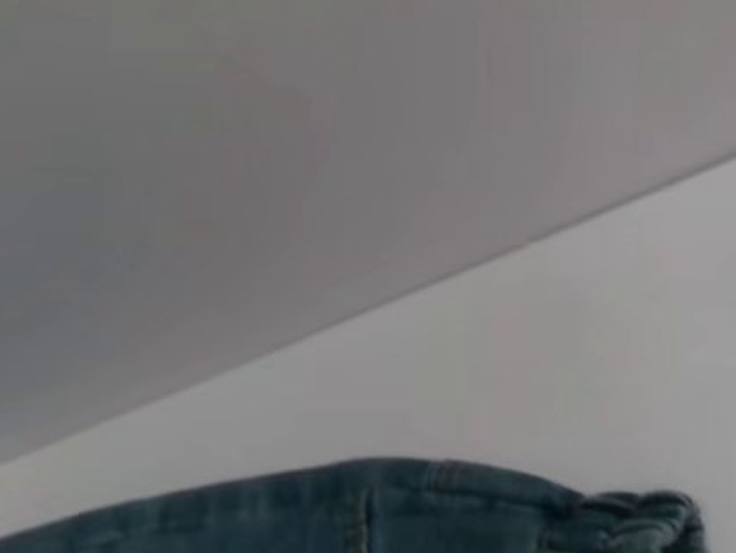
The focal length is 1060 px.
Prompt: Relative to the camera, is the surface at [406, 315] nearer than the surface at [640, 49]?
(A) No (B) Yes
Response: A

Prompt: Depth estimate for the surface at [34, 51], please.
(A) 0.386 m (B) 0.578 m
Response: A

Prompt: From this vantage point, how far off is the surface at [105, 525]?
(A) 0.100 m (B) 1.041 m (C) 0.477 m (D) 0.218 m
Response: C

